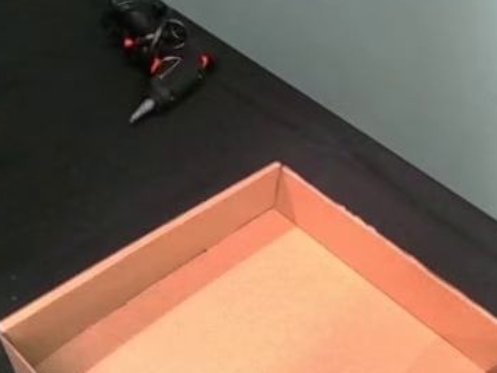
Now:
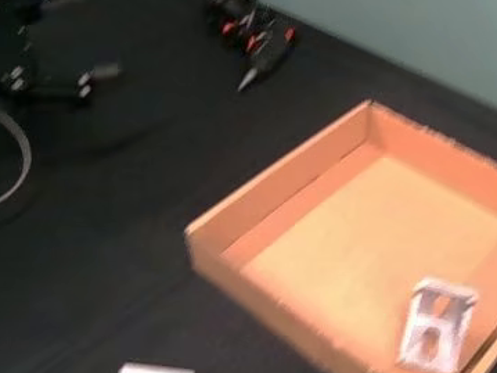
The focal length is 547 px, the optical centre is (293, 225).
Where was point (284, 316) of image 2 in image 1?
out of view
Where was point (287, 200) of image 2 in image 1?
[160, 279]
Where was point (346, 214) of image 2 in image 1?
[233, 305]
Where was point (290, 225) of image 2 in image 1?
[157, 316]
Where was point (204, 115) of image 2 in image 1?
[79, 150]
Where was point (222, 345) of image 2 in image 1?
out of view
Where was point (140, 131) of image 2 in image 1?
out of view
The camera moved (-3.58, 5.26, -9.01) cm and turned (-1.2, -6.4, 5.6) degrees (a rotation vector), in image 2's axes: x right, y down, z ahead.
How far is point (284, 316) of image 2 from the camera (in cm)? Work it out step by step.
In image 1: out of view, so can't triangulate
Depth by eye: about 33.4 cm
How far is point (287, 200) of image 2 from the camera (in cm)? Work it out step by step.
In image 1: (160, 279)
Lens distortion: small
Corrected for the turn = (160, 279) rotated by (1.2, 6.4, -5.6) degrees = (229, 276)
Disparity in y = 276 - 200 = 76 px
Pixels from centre = 276 - 225 = 51 px
Depth = (focal length * move down - pixels from centre * move ahead) / disparity = (547 * 5.26 - 51 * (-9.01)) / 76 = (2877.22 - (-459.51)) / 76 = 3336.73 / 76 = 43.9 cm
